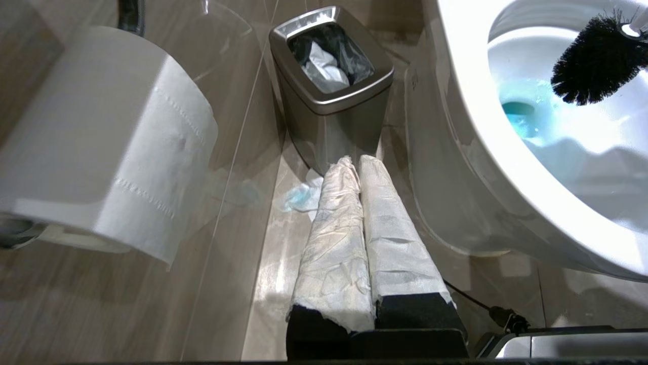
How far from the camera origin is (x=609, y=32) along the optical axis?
1.196 ft

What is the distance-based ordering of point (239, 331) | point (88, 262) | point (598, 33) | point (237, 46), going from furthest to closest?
point (239, 331) → point (237, 46) → point (598, 33) → point (88, 262)

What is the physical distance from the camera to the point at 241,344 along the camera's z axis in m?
0.629

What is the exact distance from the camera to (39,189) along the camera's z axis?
135mm

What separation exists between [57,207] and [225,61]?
0.392 meters

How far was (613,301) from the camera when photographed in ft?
2.371

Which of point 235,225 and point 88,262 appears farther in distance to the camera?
point 235,225

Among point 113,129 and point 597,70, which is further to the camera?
point 597,70

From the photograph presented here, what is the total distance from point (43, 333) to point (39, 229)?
128 millimetres

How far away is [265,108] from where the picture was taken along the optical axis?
27.33 inches

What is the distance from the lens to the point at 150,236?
6.68 inches

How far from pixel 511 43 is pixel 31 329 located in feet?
2.229

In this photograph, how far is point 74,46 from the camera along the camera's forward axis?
17.1 centimetres

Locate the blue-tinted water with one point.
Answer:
(521,114)

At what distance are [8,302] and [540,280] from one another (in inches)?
34.76

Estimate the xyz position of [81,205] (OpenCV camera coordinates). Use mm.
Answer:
(-105, 8, 139)

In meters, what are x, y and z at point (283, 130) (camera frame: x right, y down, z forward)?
(-0.113, -0.148, 0.866)

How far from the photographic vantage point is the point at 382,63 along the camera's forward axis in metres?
0.600
